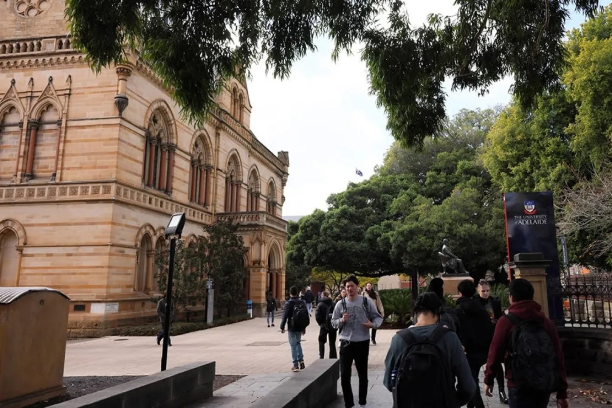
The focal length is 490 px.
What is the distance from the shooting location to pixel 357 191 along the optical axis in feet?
117

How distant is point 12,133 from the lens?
2045 cm

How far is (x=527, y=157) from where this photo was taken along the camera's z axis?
70.3 ft

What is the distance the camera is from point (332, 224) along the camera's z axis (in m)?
32.3

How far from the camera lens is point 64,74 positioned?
20.5 meters

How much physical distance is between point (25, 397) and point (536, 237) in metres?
9.79

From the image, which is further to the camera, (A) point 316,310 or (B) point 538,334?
(A) point 316,310

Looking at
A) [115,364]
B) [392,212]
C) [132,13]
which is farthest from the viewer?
[392,212]

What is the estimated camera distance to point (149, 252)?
21.6 meters

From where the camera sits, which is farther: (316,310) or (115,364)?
(115,364)

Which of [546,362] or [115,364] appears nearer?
[546,362]

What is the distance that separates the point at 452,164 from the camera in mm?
37094

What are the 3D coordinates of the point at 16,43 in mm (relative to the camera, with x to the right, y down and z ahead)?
(-12451, -6910, 20953)

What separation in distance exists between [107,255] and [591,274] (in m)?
17.9

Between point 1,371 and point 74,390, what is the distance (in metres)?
2.07

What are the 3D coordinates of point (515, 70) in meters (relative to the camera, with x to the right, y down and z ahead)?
(3.43, -2.20, 8.00)

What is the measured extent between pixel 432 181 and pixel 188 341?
2432 cm

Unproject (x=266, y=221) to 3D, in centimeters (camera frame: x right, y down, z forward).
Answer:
(-234, 106, 2889)

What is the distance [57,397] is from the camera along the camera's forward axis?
7.04 m

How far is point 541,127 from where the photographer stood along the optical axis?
2050 centimetres

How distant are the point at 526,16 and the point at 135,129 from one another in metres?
16.9

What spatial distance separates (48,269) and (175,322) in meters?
5.97

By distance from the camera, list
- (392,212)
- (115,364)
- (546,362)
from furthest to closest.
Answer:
1. (392,212)
2. (115,364)
3. (546,362)
